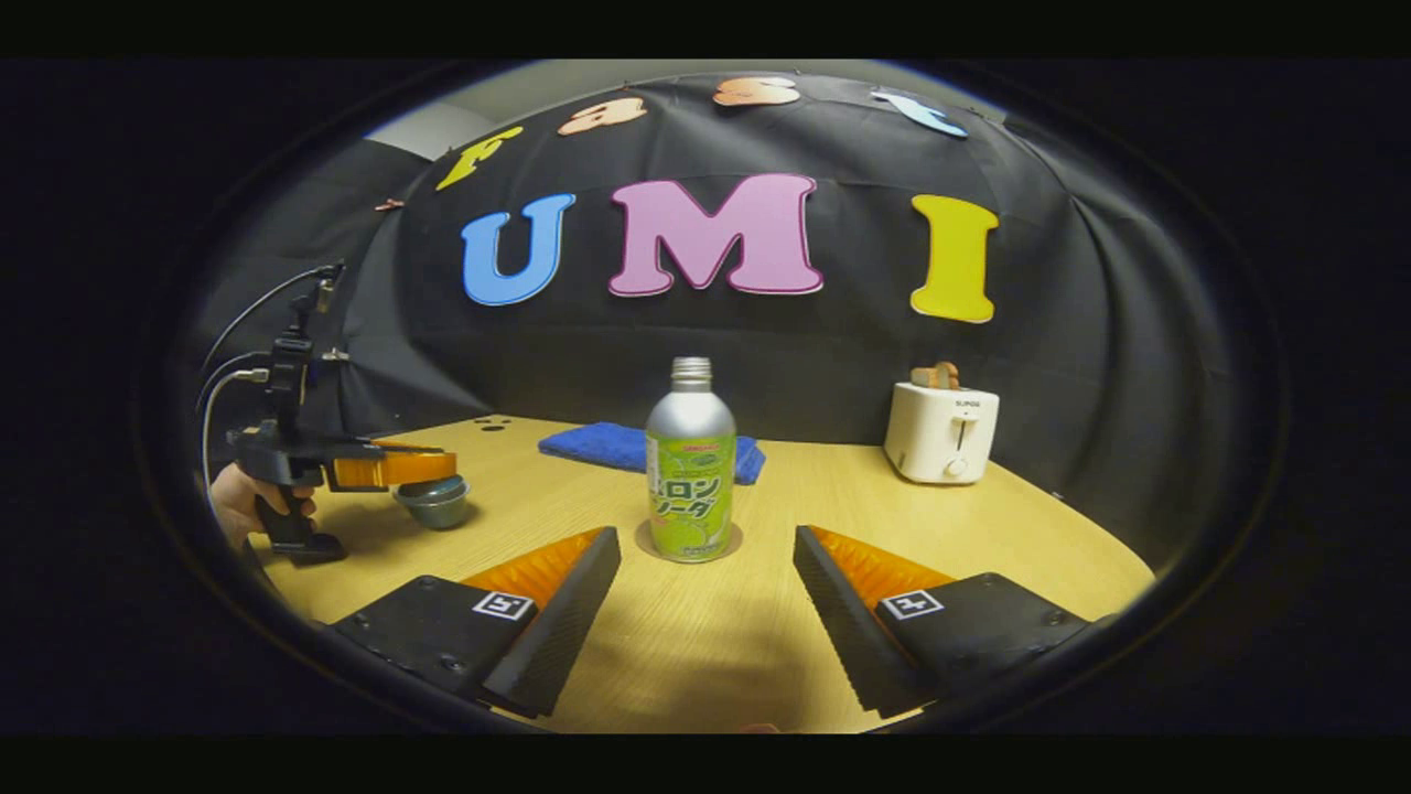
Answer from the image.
Farther one, the bottle at pixel <692, 420> or the white toaster at pixel <943, 420>?
white toaster
Teleop here, how wide is the bottle at pixel <692, 420> so I can set the jaws (centimetres)?
6.1
